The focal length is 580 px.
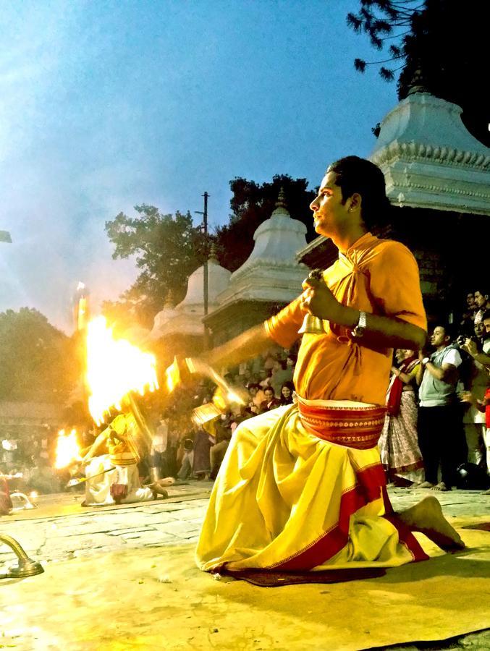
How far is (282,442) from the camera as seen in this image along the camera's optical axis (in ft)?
9.25

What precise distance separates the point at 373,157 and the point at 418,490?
6007 mm

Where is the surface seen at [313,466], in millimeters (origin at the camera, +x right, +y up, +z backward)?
(312, -641, -2633)

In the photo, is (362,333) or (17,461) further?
(17,461)

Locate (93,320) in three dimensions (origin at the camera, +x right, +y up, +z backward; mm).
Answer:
(-1671, 60, -6418)

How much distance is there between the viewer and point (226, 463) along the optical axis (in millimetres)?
2906

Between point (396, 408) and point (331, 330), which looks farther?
point (396, 408)

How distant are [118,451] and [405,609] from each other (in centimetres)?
717

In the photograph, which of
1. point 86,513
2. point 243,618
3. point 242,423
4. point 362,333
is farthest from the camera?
point 86,513

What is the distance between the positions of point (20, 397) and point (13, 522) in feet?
139

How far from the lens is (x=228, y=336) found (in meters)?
16.7

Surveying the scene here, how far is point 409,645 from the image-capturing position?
170cm

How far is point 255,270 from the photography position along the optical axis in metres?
16.2

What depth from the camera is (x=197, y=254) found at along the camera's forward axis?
34000mm

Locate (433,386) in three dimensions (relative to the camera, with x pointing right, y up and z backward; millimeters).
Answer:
(2217, -718, -6816)

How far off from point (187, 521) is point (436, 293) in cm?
583

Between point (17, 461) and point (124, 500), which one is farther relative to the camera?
point (17, 461)

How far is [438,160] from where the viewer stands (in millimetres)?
10023

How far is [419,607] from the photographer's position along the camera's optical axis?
2016 millimetres

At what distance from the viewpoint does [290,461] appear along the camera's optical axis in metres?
2.76

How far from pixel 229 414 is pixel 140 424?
3.69 meters

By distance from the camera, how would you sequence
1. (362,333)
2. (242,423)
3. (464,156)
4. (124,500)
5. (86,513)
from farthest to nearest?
(464,156)
(124,500)
(86,513)
(242,423)
(362,333)

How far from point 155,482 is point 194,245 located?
90.6ft
